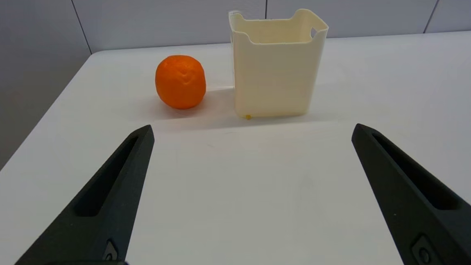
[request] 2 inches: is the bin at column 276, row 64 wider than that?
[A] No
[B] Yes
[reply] B
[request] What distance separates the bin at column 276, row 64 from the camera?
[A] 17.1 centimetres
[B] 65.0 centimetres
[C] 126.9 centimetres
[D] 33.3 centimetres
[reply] D
